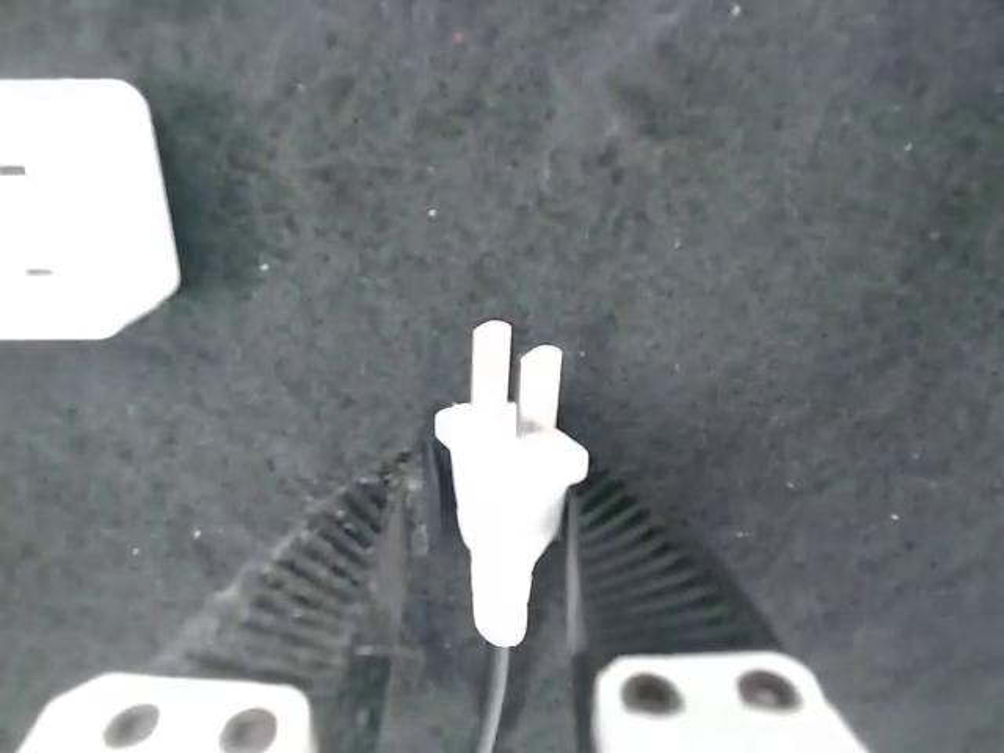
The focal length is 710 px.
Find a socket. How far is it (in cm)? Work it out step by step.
Position in the image: (79, 206)
Opposite edges: (90, 79), (90, 339)
Size in the image = 339 - 79 = 260 px
True size ≈ 3.1 cm
Depth = focal length · true size / size in the image = 710 · 3.1 / 260 = 8.5 cm
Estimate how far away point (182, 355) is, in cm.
11.0
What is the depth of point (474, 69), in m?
0.095
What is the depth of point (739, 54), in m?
0.095
